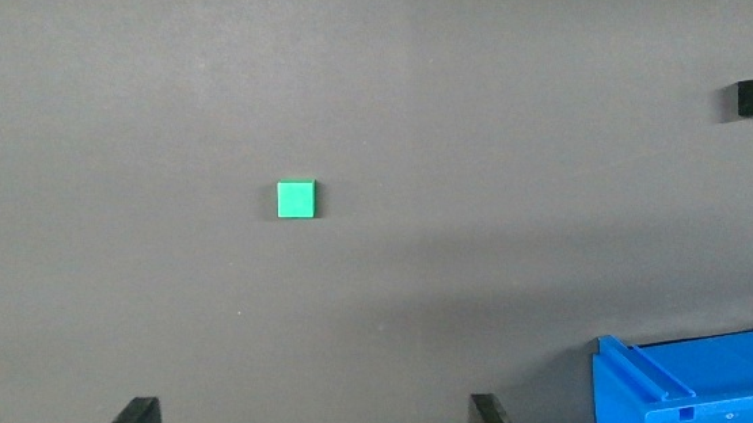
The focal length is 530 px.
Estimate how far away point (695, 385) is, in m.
0.49
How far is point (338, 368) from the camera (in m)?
0.60
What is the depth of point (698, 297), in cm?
58.4
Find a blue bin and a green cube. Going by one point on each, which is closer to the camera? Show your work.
Blue bin: at (688, 410), depth ≈ 44.7 cm
Green cube: at (296, 193), depth ≈ 52.7 cm
Depths: 44.7 < 52.7
Answer: blue bin
